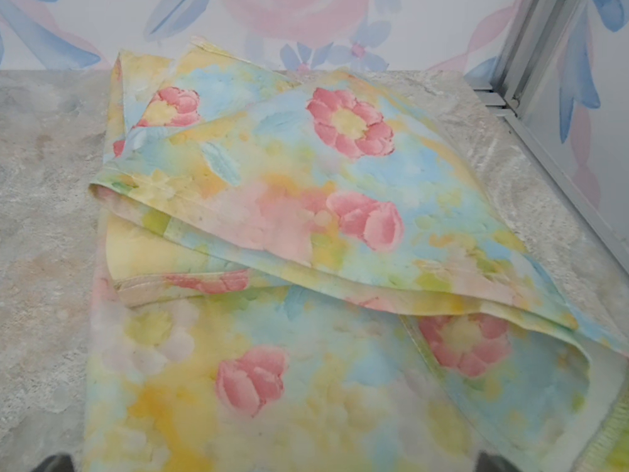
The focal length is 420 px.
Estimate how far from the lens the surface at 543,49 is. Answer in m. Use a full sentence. The camera's distance to the surface at 543,49 comes out to 0.43 metres.
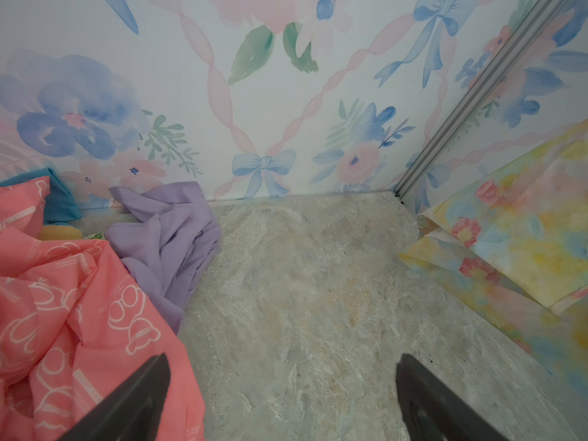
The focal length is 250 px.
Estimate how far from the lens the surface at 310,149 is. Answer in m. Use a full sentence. The camera's distance to the surface at 310,149 comes out to 0.55 metres.
